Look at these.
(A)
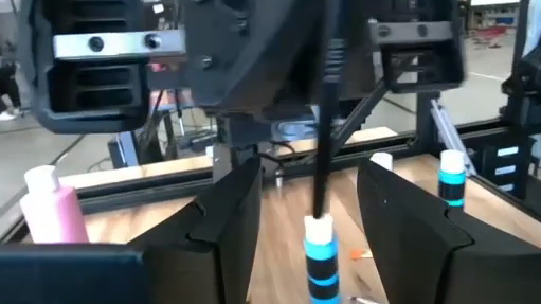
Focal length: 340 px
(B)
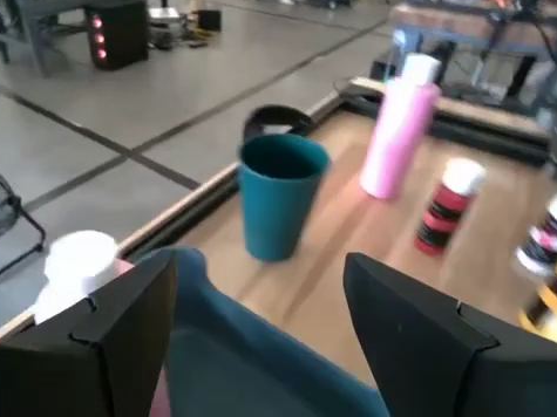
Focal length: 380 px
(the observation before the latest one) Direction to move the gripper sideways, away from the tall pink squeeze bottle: right.
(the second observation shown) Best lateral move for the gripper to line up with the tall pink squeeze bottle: right.
